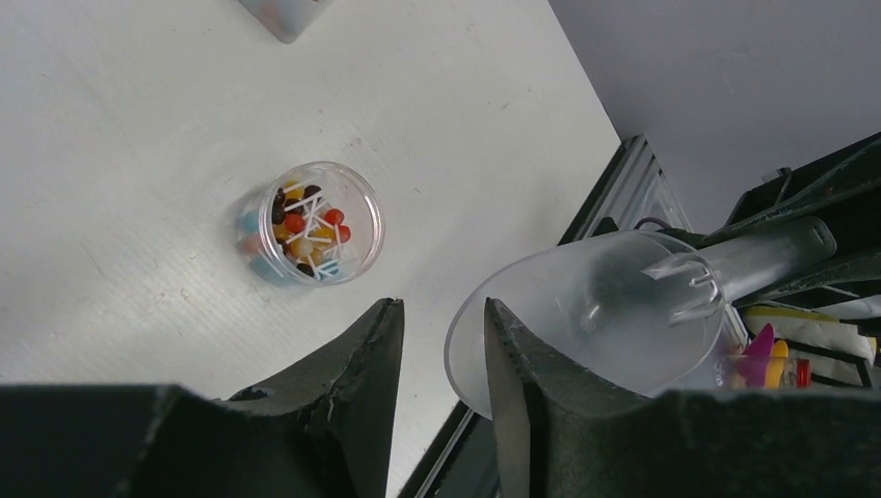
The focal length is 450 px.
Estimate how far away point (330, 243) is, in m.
0.34
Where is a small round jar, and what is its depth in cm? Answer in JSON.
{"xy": [310, 223], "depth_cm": 32.9}
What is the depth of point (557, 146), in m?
0.58
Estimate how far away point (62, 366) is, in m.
0.24
